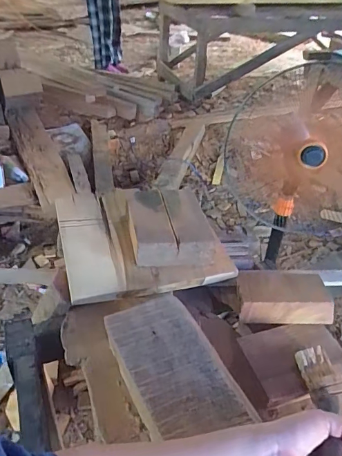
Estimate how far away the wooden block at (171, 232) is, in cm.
76.3
